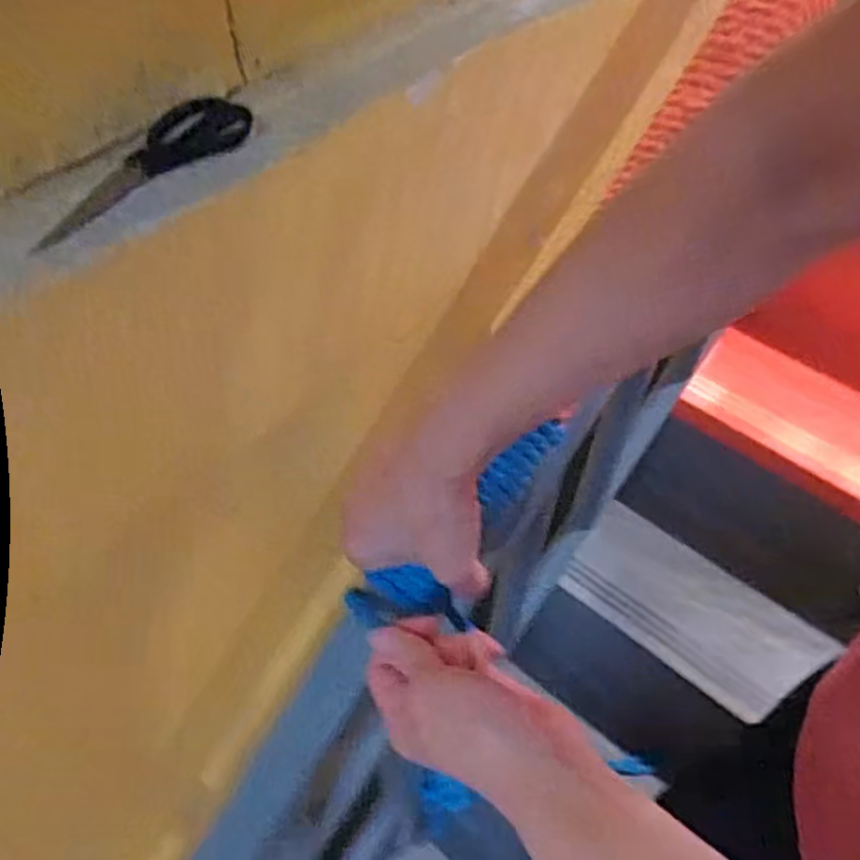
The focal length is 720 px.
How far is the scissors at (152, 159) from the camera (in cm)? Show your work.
Opposite edges: (35, 245), (252, 128)
True size across the view ≈ 17.2 cm
Size in pixels = √((252 - 35)² + (245 - 128)²) = 247 px
Depth = focal length × true size / size in pixels = 720 × 17.2 / 247 = 50.1 cm
